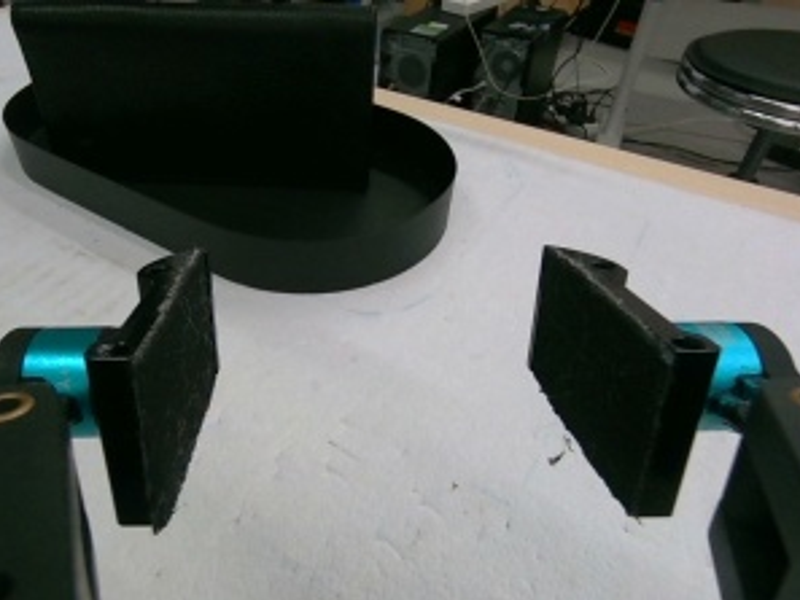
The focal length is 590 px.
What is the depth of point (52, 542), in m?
0.052
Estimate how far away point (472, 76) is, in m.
1.652
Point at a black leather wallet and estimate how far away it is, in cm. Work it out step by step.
Location: (195, 92)
Opposite edges: (33, 86), (369, 98)
Size in the image = √((369 - 33)² + (98 - 86)²) = 336 px
True size ≈ 18.3 cm
Depth = focal length · true size / size in the image = 590 · 18.3 / 336 = 32.1 cm
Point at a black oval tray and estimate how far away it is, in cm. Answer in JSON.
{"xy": [319, 251], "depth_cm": 25.6}
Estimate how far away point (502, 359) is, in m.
0.242
